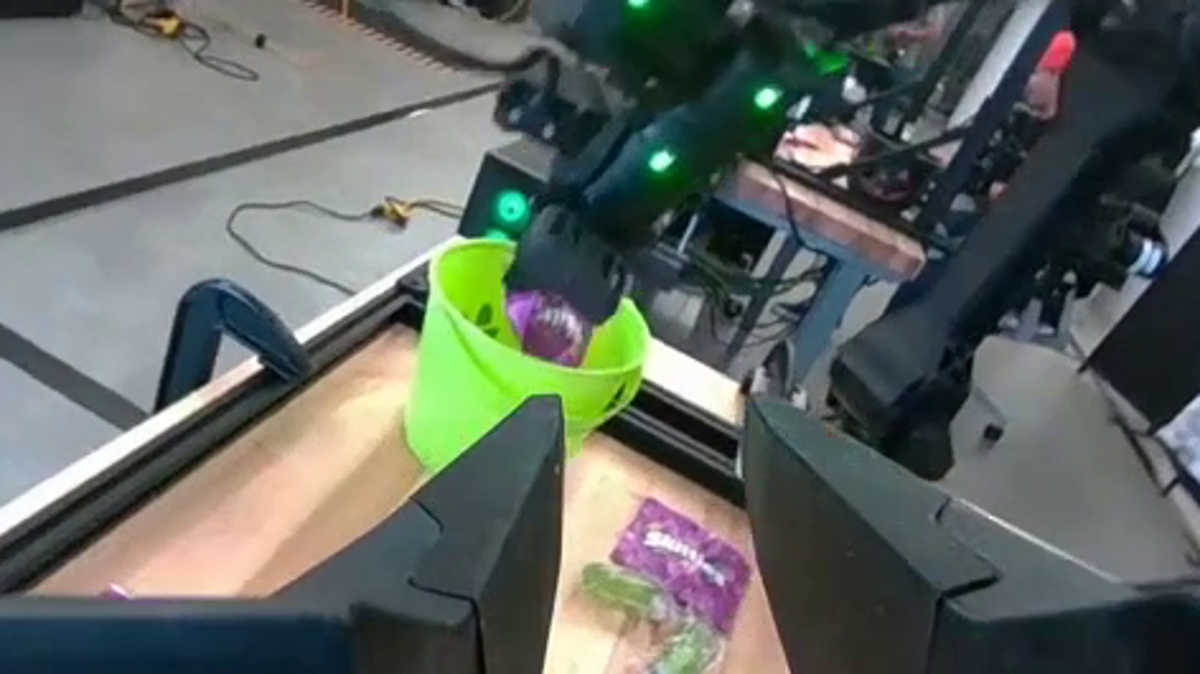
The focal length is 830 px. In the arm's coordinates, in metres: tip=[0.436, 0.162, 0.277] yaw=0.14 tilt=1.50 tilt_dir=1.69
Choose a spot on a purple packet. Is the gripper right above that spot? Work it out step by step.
Purple packet: pixel (669, 550)
Spot straight below the gripper: below the picture
Offset right in the picture ~ 0.145 m
Offset up in the picture ~ 0.323 m
Picture right, in the arm's axes = (cos(yaw), sin(yaw)) = (cos(0.14), sin(0.14)) = (0.990, 0.140)
Picture up, in the arm's axes = (-sin(yaw), cos(yaw)) = (-0.140, 0.990)
Move = offset right * picture right + offset up * picture up = 0.145 * (0.990, 0.140) + 0.323 * (-0.140, 0.990) = (0.098, 0.340) m
Target = tip + move = (0.436, 0.162) + (0.098, 0.340) = (0.534, 0.502) m
Distance to move = sqrt(0.098**2 + 0.340**2) = 0.354 m
Lined up (within 0.02 m)? 0.354 >= 0.02, so no
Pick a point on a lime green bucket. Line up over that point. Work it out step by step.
Lime green bucket: pixel (476, 375)
Spot straight below the gripper: below the picture
Offset right in the picture ~ -0.009 m
Offset up in the picture ~ 0.313 m
Picture right, in the arm's axes = (cos(yaw), sin(yaw)) = (cos(0.14), sin(0.14)) = (0.990, 0.140)
Picture up, in the arm's axes = (-sin(yaw), cos(yaw)) = (-0.140, 0.990)
Move = offset right * picture right + offset up * picture up = -0.009 * (0.990, 0.140) + 0.313 * (-0.140, 0.990) = (-0.053, 0.309) m
Target = tip + move = (0.436, 0.162) + (-0.053, 0.309) = (0.383, 0.471) m
Distance to move = sqrt((-0.053)**2 + 0.309**2) = 0.314 m
Already lined up (within 0.02 m)? 0.314 >= 0.02, so no
